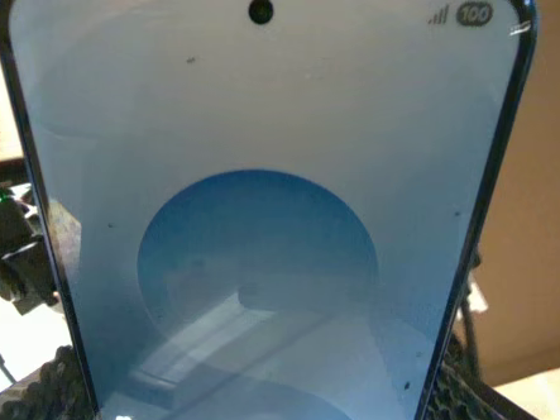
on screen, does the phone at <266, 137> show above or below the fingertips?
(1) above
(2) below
(1)
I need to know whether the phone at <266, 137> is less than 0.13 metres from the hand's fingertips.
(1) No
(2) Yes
(2)
